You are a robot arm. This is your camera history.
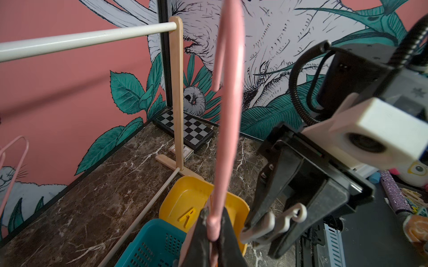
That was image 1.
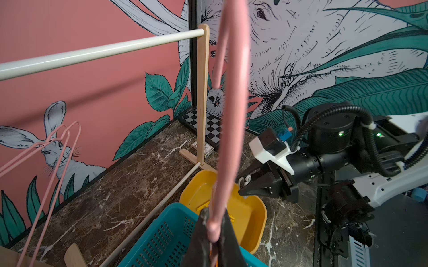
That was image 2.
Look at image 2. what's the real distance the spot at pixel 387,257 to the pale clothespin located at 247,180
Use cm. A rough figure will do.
49 cm
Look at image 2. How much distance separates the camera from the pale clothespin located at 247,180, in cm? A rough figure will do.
31 cm
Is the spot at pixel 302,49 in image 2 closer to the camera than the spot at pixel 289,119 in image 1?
yes
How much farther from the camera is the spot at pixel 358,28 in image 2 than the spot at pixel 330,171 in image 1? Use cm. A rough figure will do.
32 cm
